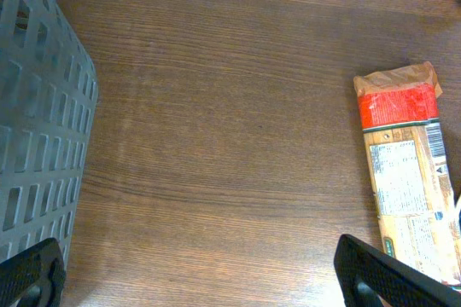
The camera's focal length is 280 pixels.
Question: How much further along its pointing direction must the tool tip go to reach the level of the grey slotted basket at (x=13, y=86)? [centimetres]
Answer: 10.8 centimetres

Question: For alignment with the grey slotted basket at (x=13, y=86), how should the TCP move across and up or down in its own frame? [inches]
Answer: left 4.8 inches, then up 1.3 inches

